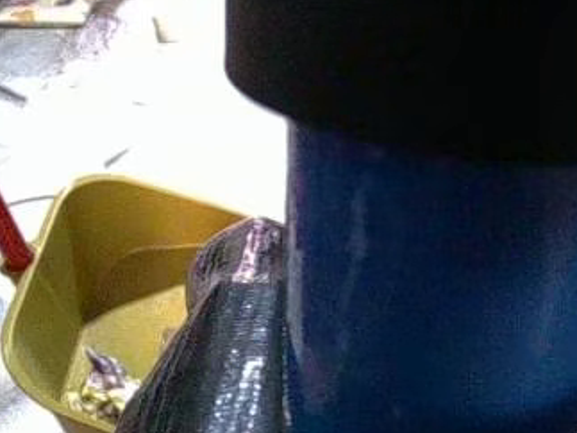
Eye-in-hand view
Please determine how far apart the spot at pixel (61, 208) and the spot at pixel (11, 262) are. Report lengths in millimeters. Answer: 90 millimeters.
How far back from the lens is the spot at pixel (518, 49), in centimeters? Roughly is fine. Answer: 5 centimeters.
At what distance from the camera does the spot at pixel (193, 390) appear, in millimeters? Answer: 62 millimeters.
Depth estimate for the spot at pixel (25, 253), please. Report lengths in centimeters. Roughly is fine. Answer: 60 centimeters.
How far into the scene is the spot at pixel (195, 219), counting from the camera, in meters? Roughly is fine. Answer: 0.74 meters.
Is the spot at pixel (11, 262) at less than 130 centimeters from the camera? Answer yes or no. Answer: Yes.
